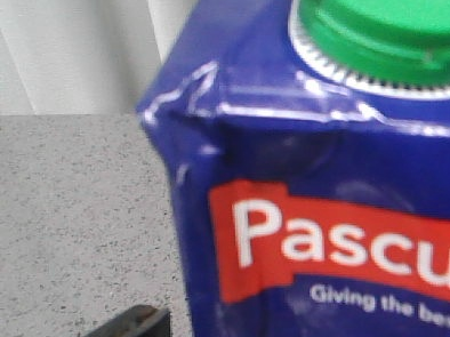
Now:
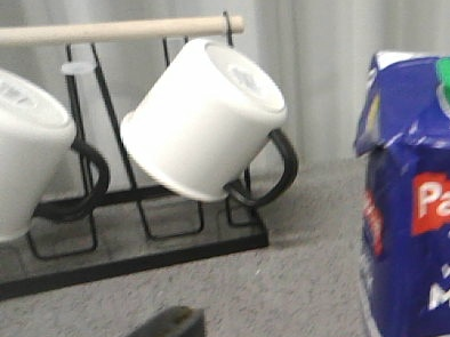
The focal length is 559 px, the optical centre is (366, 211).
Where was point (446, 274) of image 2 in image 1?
moved
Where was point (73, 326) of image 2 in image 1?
hidden
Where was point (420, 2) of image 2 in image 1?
out of view
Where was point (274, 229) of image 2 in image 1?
out of view
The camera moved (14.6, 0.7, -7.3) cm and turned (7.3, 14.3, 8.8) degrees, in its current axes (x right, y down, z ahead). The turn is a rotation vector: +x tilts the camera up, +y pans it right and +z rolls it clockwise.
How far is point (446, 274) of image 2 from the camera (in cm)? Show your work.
Match in image 1: it moved, so can't triangulate
Depth ≈ 18.7 cm
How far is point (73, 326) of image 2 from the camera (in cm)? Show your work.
Match in image 1: hidden, so can't triangulate
Depth ≈ 38.4 cm
